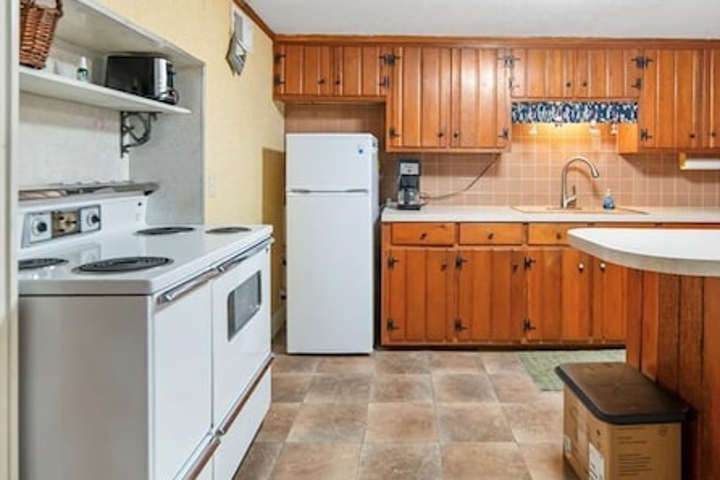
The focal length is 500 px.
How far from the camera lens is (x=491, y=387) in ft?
9.71

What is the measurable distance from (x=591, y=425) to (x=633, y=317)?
593 mm

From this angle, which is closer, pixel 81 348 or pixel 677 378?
pixel 81 348

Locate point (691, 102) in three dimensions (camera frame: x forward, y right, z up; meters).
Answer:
(3.58, 2.55, 1.05)

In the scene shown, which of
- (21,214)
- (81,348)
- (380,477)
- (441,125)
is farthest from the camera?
(441,125)

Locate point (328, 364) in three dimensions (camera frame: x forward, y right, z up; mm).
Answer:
(3426, -194, -817)

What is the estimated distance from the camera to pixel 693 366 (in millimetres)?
1729

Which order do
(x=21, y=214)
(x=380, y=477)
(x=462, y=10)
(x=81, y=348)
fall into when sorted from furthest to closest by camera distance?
(x=462, y=10), (x=380, y=477), (x=21, y=214), (x=81, y=348)

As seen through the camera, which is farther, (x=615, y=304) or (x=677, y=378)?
(x=615, y=304)

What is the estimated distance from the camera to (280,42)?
3.77 m

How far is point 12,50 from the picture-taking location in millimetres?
1251

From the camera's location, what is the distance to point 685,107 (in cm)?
359

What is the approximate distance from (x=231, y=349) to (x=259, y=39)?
2.29m

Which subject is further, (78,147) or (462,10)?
(462,10)

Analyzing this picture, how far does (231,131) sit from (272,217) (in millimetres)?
1078

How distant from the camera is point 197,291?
1684 millimetres

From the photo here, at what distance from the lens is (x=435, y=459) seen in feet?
7.28

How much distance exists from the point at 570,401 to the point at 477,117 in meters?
2.32

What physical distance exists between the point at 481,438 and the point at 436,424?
0.25 m

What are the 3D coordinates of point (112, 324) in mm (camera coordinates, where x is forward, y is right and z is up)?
(1361, -623, -209)

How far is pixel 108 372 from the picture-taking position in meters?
1.37

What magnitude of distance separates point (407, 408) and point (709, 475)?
142 centimetres

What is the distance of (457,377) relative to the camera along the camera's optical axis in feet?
10.3
